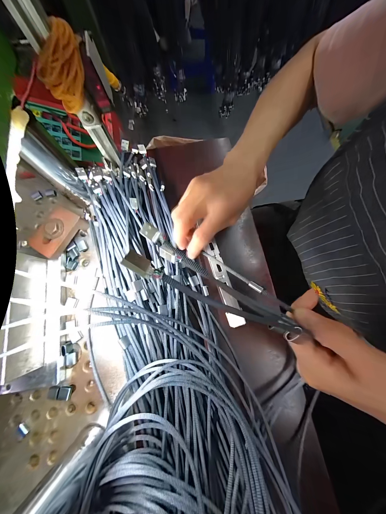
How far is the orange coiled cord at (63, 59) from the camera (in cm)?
16.6
